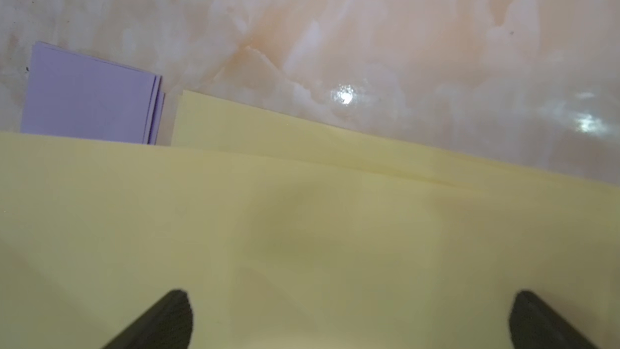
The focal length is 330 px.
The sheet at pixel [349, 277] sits 3.0 cm from the gripper's fingertips.
